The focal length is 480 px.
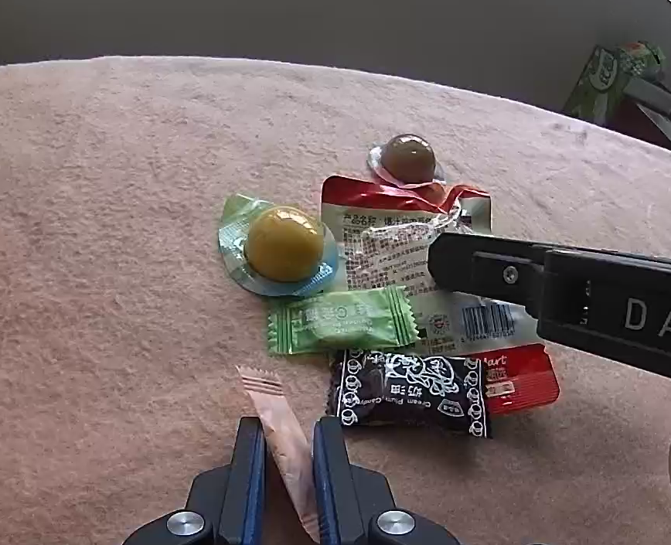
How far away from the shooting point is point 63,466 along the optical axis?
10.1 cm

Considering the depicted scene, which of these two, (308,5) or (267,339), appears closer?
(267,339)

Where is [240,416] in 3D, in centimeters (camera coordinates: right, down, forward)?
(-2.6, 4.0, 12.7)

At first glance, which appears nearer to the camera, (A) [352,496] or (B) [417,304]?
(A) [352,496]

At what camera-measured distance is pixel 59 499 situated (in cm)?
9.5

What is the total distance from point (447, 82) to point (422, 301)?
0.75 metres

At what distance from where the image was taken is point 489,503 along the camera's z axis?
0.13 meters

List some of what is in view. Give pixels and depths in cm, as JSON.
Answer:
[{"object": "pink candy wrapper", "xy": [280, 430], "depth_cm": 11.9}, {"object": "pink cloth", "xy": [114, 229], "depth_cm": 16.1}]

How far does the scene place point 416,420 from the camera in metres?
0.13

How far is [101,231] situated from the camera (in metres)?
0.16

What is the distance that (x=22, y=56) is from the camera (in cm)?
55.3

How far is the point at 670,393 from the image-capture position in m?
0.18

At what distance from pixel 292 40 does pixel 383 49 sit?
0.499 ft

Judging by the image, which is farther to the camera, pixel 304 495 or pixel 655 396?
pixel 655 396

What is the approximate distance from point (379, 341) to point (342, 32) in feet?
2.20

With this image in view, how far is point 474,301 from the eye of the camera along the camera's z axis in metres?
0.16

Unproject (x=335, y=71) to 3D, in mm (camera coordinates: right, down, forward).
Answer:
(2, -131, 291)

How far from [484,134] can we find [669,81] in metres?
0.97
